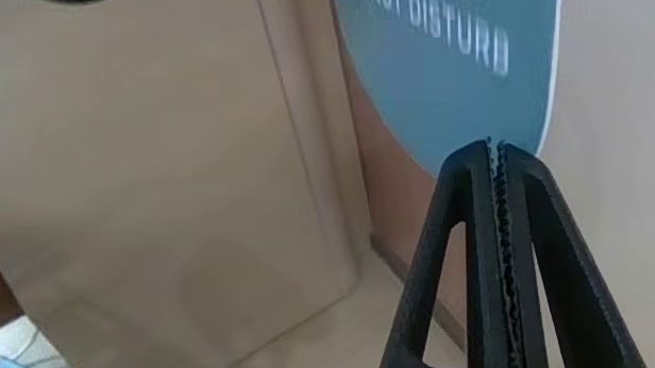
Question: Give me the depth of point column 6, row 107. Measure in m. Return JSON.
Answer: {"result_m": 0.739}

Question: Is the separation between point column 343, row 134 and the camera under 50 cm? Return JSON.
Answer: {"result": false}

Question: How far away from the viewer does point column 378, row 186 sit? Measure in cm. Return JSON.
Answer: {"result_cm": 100.5}

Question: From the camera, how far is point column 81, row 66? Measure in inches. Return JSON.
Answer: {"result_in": 29.9}

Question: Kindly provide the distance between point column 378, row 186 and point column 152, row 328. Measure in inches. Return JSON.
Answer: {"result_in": 14.2}

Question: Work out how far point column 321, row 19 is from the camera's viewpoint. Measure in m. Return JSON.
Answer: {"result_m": 0.882}

